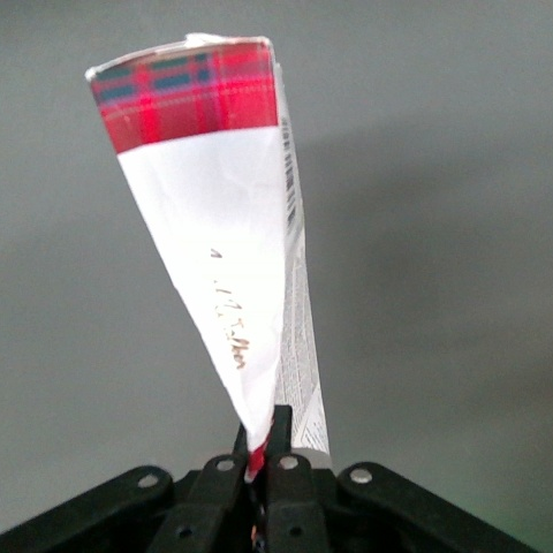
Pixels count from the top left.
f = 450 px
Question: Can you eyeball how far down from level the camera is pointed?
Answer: about 71 degrees

